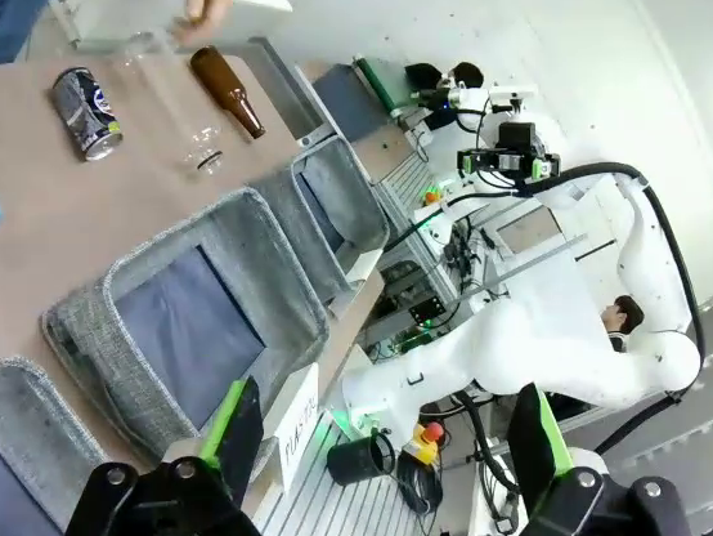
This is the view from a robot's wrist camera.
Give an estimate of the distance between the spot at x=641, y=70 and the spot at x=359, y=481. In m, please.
The distance is about 3.03 m.
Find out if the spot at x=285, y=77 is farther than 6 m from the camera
no
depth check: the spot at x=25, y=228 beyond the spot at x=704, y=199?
no
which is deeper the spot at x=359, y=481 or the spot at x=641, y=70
I think the spot at x=641, y=70.
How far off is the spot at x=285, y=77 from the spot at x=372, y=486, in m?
Straight line: 3.23 m.
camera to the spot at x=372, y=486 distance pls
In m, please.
About 0.89 m from the camera.
